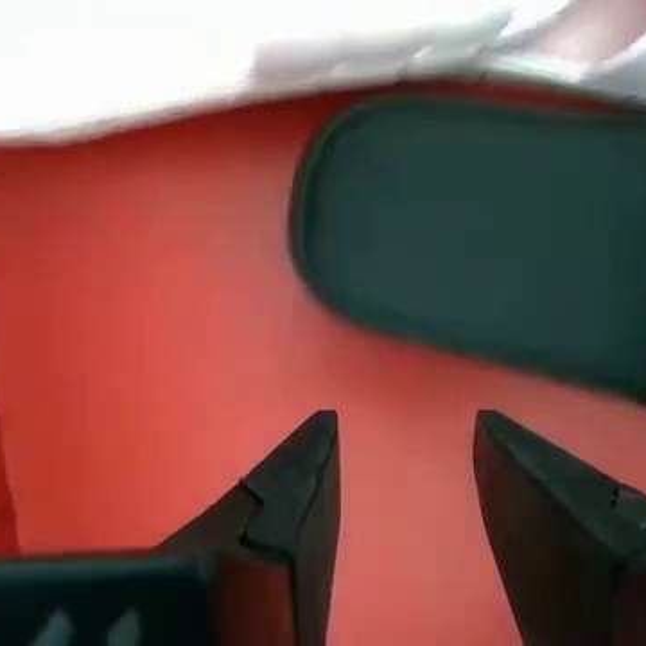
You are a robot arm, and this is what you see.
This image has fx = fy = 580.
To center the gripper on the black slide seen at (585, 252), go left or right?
From what I can see, right.
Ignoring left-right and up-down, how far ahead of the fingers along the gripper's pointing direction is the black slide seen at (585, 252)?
Roughly 3.0 inches.
